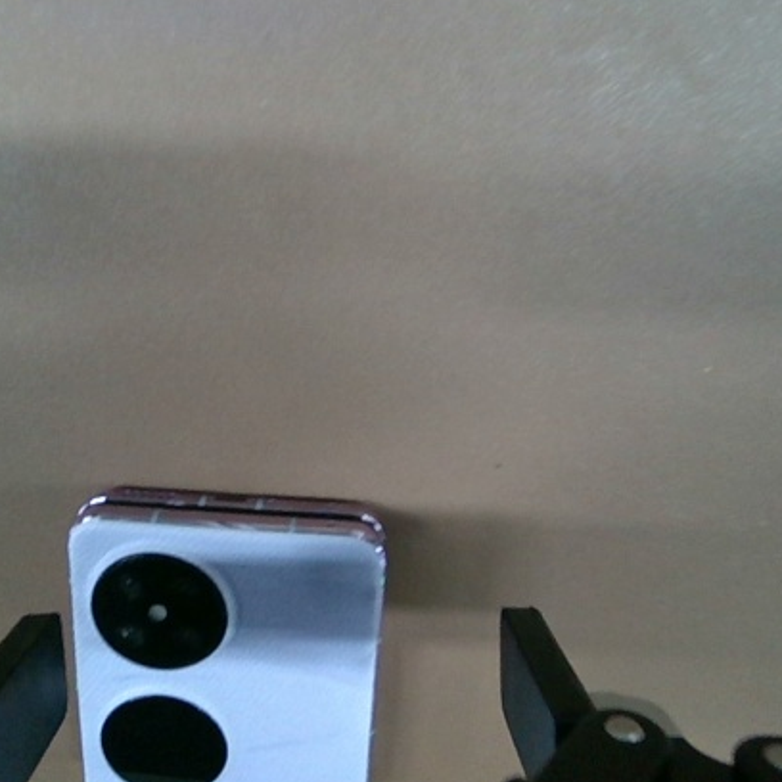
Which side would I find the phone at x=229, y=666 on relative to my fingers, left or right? left
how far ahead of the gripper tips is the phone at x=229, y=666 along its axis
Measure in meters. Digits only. 0.009
